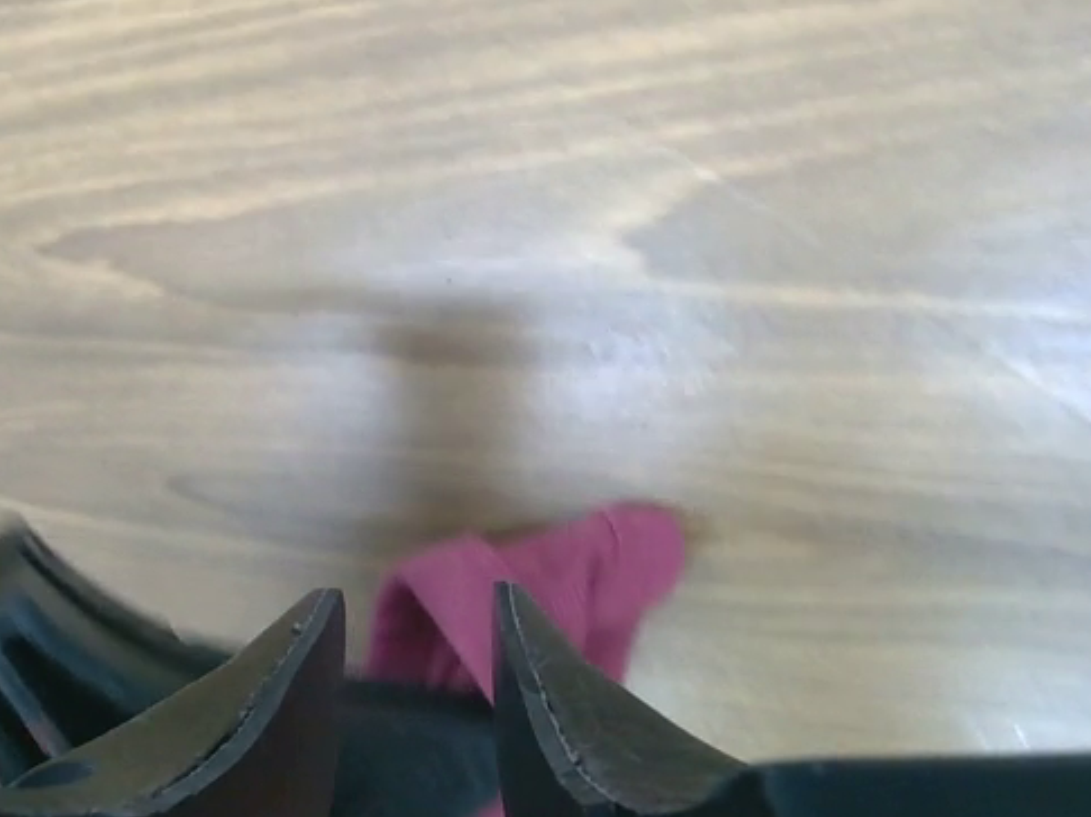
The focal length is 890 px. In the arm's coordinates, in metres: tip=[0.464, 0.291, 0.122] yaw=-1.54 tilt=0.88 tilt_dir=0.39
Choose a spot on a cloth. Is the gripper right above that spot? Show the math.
Cloth: pixel (600, 568)
Going straight down, the gripper lands at: (545, 549)
Gap right in the picture ≈ 0.013 m
Gap up in the picture ≈ -0.004 m
Picture right, in the arm's axes = (cos(yaw), sin(yaw)) = (cos(-1.54), sin(-1.54)) = (0.031, -1.000)
Picture up, in the arm's axes = (-sin(yaw), cos(yaw)) = (1.000, 0.031)
Move = gap right × picture right + gap up × picture up = 0.013 × (0.031, -1.000) + (-0.004) × (1.000, 0.031) = (-0.004, -0.013) m
New position = tip + move = (0.464, 0.291) + (-0.004, -0.013) = (0.460, 0.278) m
Distance to move = √((-0.004)² + (-0.013)²) = 0.014 m
Lined up (within 0.02 m)? 0.014 < 0.02, so yes
